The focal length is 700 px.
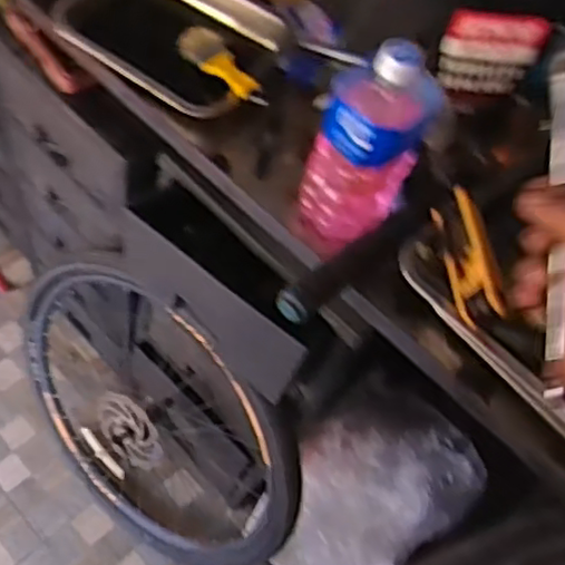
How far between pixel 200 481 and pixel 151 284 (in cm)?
61.2

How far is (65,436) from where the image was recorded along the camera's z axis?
1.390m

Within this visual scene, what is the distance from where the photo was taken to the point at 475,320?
26.09 inches

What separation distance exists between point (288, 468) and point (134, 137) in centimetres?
52.6

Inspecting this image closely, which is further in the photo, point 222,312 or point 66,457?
point 66,457

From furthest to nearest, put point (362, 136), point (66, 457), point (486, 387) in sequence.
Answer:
point (66, 457) > point (486, 387) > point (362, 136)

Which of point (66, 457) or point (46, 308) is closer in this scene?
point (46, 308)

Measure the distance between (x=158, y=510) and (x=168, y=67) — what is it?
83.7 cm

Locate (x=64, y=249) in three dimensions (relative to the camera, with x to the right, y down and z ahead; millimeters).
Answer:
(-425, -66, 1329)

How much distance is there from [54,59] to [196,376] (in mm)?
552

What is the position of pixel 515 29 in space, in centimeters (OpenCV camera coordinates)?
(21.2, -23.6, 76.9)

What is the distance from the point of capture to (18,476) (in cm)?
140.5

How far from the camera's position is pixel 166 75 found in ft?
3.165

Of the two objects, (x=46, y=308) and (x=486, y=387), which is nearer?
(x=486, y=387)

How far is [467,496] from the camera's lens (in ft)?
3.803

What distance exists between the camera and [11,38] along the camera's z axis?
102.0 cm

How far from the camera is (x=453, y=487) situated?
1.149 m

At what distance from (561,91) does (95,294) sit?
100.0 centimetres

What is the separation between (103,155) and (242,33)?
246 millimetres

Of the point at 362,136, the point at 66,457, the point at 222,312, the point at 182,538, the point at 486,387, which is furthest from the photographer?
the point at 66,457

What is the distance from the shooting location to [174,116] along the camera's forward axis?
859mm

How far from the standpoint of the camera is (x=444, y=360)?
0.756m

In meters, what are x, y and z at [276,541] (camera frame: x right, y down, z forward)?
(-0.011, 0.419, 1.122)
